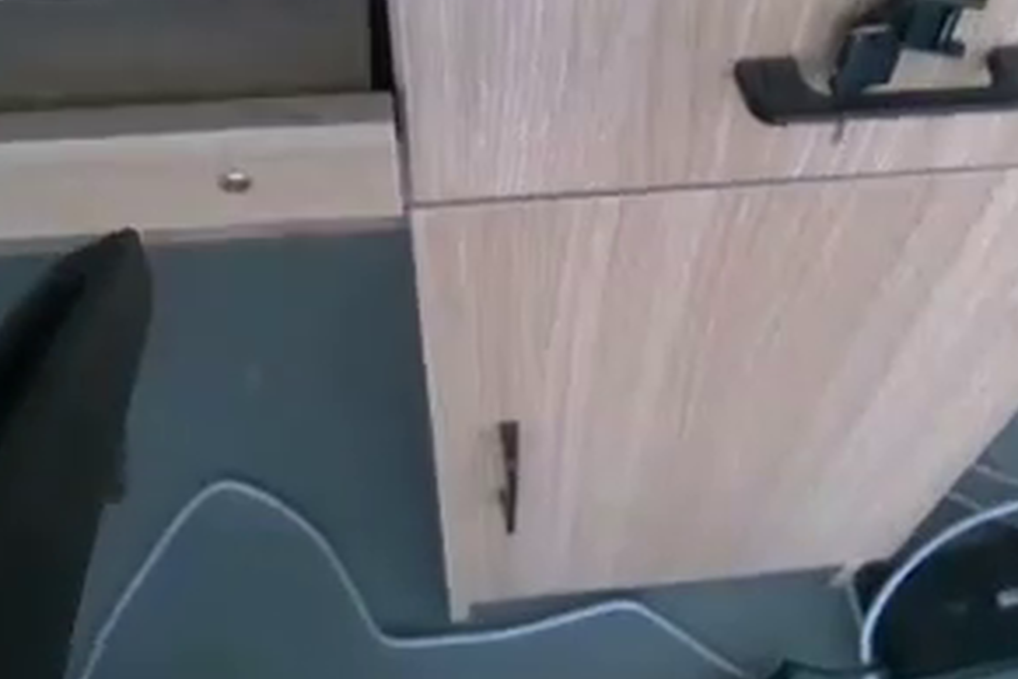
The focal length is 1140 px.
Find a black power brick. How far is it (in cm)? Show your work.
Pixel: (998, 614)
Edge pixels: (989, 525), (1015, 659)
Size in the image = √((1015 - 989)² + (659 - 525)²) = 136 px
Real size ≈ 11.4 cm
Distance = focal length · real size / size in the image = 1140 · 11.4 / 136 = 95.6 cm
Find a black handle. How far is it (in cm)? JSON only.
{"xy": [953, 99], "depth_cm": 37.4}
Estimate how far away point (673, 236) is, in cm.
45.5
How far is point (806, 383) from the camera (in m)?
0.585
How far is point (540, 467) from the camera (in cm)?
63.6
